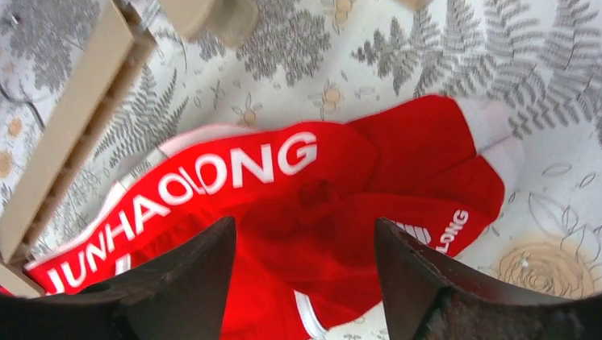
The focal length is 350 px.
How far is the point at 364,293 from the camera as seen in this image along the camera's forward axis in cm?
18.8

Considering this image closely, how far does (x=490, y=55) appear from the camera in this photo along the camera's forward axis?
19.1 cm

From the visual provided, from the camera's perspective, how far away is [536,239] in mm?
172

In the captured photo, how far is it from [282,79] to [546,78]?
15.3cm

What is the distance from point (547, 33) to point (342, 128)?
4.65 inches

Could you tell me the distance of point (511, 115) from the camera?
18.3cm

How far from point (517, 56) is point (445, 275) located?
157 millimetres

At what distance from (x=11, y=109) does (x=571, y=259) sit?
48.2cm

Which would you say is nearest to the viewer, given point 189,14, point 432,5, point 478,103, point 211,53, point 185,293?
point 185,293

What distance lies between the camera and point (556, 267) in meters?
0.168

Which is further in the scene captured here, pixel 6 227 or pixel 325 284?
pixel 6 227

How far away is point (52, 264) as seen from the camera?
0.742 ft

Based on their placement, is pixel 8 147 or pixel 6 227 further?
pixel 8 147

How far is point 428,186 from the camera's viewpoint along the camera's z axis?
17.7cm

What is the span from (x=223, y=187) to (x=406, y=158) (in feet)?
0.322

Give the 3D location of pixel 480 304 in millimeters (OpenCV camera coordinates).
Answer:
(30, 22, 56)

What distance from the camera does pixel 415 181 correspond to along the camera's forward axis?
0.182 meters

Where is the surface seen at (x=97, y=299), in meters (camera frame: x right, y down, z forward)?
(-0.035, 0.022, 0.060)

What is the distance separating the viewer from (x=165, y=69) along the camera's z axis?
283 mm

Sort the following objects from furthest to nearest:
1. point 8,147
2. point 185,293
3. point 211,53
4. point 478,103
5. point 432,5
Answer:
1. point 8,147
2. point 211,53
3. point 432,5
4. point 478,103
5. point 185,293

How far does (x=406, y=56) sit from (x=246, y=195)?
0.124 m

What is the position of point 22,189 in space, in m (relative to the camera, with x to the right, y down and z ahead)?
(-0.159, 0.011, 0.200)

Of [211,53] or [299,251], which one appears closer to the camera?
[299,251]
